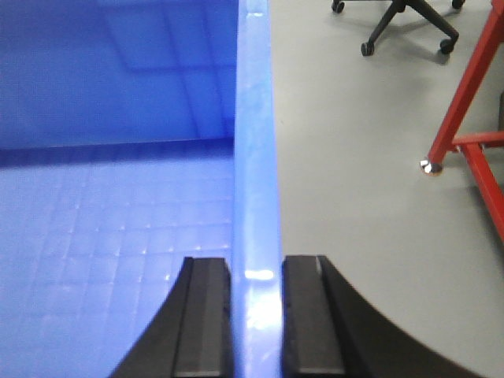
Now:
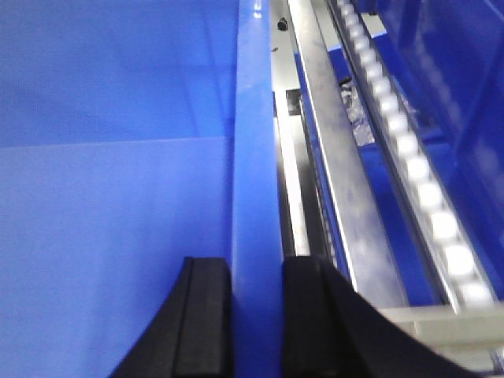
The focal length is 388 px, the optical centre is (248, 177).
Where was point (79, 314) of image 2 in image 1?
[74, 314]
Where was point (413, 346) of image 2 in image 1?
on the gripper
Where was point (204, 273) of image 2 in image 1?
on the gripper
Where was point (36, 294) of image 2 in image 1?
[30, 294]
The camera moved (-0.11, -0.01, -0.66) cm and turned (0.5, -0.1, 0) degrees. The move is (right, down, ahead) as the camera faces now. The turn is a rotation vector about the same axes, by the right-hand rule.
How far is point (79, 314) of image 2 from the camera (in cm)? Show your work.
Match in image 1: (74, 314)
Lens distortion: small
Corrected for the turn = (74, 314) rotated by (-0.5, 0.1, 0) degrees = (74, 318)
Disparity in x = 74 - 79 = -5 px, too small to triangulate
Depth by eye ~ 27.4 cm
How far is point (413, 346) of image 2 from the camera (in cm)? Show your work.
Match in image 1: it moves with the camera, so can't triangulate
Depth by eye ~ 7.0 cm
